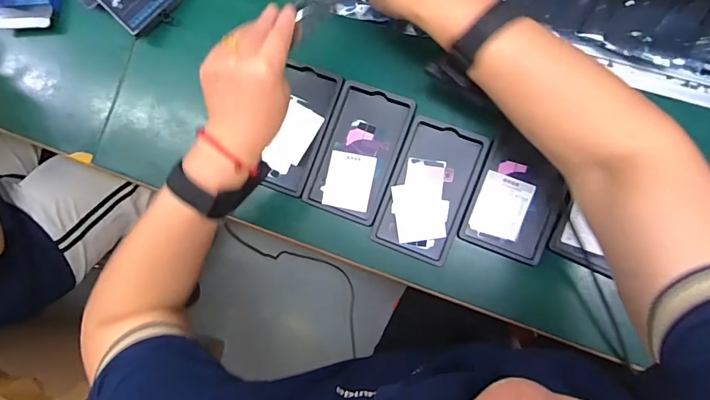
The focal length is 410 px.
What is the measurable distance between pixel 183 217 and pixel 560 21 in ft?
1.524

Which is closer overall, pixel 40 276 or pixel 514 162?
pixel 514 162

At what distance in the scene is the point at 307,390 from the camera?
0.323m

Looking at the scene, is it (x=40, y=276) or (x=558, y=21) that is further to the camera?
(x=40, y=276)

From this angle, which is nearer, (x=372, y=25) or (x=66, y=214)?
(x=372, y=25)

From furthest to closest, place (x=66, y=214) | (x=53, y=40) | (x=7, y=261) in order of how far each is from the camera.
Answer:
(x=66, y=214), (x=7, y=261), (x=53, y=40)

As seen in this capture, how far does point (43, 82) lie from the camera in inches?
22.93

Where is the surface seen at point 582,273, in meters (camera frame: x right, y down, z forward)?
(0.257, 0.083, 0.464)

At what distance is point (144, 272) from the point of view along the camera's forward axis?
1.178ft

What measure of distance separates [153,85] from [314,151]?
0.247m

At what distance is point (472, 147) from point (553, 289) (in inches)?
7.74

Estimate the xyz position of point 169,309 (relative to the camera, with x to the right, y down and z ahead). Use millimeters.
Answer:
(-168, 99, 367)

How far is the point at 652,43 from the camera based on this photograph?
44.8cm

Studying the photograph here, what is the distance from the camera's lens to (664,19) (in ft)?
1.445

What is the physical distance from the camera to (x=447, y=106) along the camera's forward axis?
0.500 m

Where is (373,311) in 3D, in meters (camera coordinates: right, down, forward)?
(0.047, 0.287, 1.049)

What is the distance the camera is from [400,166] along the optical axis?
19.40 inches

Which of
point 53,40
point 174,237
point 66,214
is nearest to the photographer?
point 174,237

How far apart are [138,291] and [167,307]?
28 mm

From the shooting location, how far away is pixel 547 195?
462mm

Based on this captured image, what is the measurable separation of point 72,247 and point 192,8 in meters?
0.565

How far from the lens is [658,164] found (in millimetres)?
288

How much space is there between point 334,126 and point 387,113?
0.221ft
